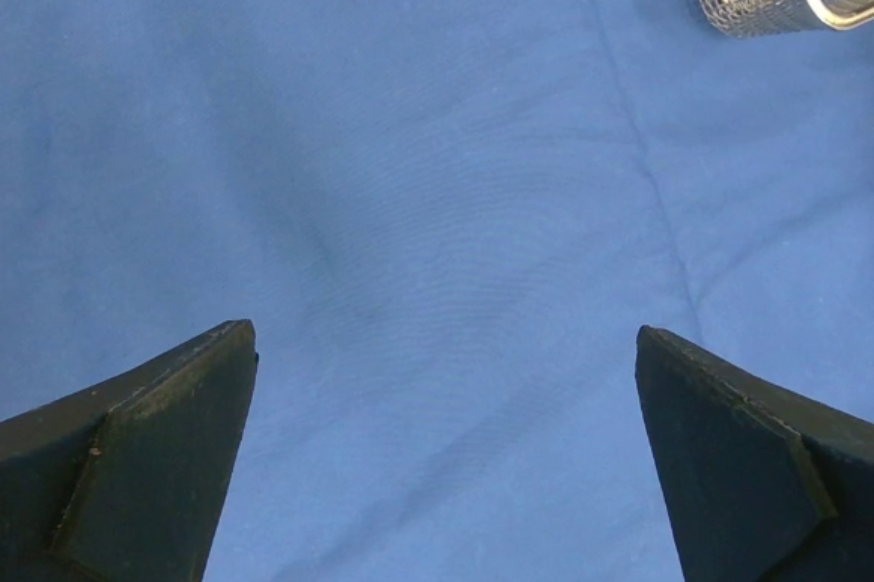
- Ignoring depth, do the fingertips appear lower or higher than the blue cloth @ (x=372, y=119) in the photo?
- In the photo, the fingertips appear lower than the blue cloth @ (x=372, y=119).
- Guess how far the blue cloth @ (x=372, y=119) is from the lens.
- Estimated at 27.2 cm.
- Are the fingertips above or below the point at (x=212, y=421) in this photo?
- In the photo, the fingertips are above the point at (x=212, y=421).
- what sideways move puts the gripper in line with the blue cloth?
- Maybe 3.2 cm to the left.
